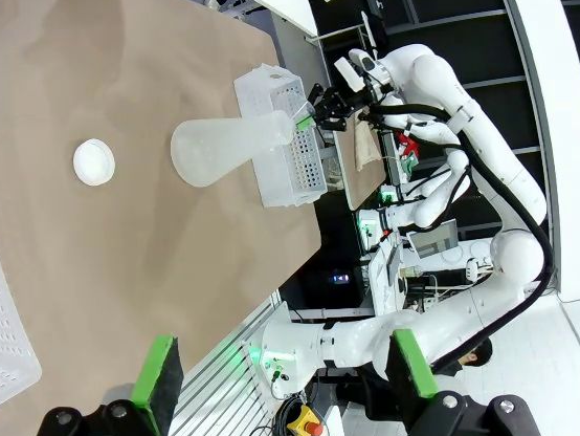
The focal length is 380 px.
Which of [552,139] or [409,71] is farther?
[552,139]

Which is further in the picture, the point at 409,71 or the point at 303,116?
the point at 303,116

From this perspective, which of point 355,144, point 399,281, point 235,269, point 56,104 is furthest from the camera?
point 399,281

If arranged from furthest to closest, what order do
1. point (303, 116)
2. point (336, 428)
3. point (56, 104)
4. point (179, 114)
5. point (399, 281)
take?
point (399, 281)
point (336, 428)
point (303, 116)
point (179, 114)
point (56, 104)

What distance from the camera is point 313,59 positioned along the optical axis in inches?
167.14

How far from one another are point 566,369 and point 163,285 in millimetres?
4029

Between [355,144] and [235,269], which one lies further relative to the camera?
[355,144]

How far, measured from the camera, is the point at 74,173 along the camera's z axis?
0.372m

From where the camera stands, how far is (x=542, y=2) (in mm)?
3398

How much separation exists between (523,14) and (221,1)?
3.732 meters

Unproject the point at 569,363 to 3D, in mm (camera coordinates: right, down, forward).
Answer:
(2867, 1435, 2915)

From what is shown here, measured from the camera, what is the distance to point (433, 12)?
4142 millimetres

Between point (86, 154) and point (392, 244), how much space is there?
216.4 centimetres

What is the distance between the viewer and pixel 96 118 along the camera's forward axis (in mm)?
409

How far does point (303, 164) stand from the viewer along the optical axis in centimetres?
91.8

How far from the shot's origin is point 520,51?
3.850 metres

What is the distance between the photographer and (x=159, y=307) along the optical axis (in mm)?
462

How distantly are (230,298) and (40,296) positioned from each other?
0.337 metres

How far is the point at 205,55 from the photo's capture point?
65.0 centimetres

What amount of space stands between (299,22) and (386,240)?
4.687 feet

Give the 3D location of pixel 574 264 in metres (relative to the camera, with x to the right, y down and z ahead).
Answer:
(3.873, 0.578, 4.105)

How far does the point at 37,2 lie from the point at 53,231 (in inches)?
10.86

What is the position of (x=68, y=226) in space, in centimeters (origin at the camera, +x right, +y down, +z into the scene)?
(-23.5, 0.7, 35.6)
